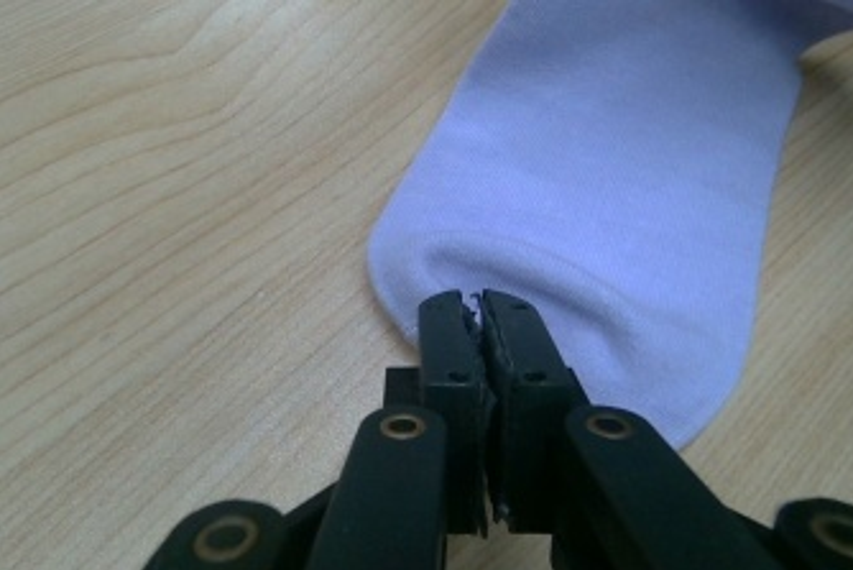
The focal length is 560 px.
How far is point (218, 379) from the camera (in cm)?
11.2
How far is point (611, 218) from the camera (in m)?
0.114
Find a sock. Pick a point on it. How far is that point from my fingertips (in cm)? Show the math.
Where the fingertips would meet: at (461, 343), depth ≈ 11.4 cm
Sock: at (581, 198), depth ≈ 11.7 cm
Forward = object depth − fingertip depth = 11.7 − 11.4 = 0.3 cm
Right of the fingertips ≈ 2.6 cm
Down from the fingertips ≈ -3.0 cm
Straight-line distance = √(forward² + right² + down²) = √(0.3² + 2.6² + (-3.0)²) = 4.0 cm
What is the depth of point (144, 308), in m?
0.117
